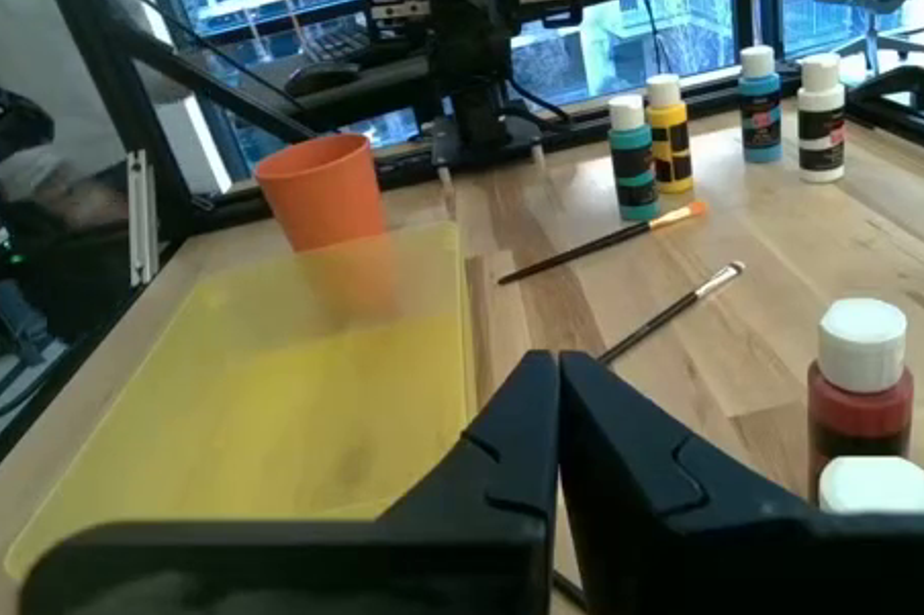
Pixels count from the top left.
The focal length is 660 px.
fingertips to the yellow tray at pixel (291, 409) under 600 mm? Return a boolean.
True

